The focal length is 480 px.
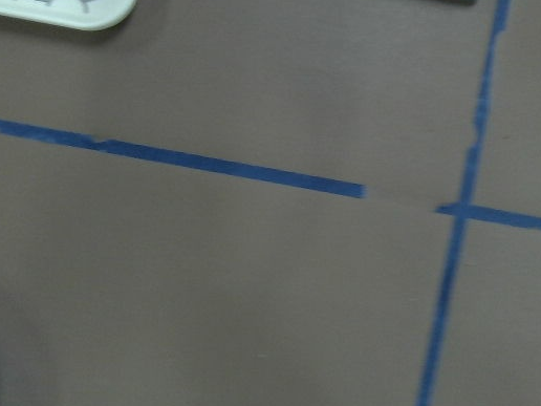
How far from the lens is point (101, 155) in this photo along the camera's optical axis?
0.344 metres

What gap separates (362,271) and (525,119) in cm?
16.3

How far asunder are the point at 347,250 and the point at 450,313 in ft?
0.286

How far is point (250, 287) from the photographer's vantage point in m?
0.346

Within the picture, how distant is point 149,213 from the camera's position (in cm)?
34.5

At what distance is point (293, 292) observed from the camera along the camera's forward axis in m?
0.346

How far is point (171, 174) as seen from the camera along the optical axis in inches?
13.56

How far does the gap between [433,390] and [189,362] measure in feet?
0.576

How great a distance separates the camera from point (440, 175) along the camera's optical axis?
344 millimetres

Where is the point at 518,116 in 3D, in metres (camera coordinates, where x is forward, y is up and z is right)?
(0.343, 0.063, 0.180)

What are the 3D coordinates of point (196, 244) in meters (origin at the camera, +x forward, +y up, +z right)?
(0.345, -0.029, -0.052)

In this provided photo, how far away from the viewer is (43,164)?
344 mm

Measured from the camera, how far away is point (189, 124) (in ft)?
1.128

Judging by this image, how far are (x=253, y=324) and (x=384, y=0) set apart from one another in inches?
9.86

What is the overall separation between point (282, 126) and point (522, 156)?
0.176 m

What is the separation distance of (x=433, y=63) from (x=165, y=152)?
20.3cm

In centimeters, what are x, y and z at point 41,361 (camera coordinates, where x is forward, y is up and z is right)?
(34.6, -10.9, -15.8)

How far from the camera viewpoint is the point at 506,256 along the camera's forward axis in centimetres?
34.5
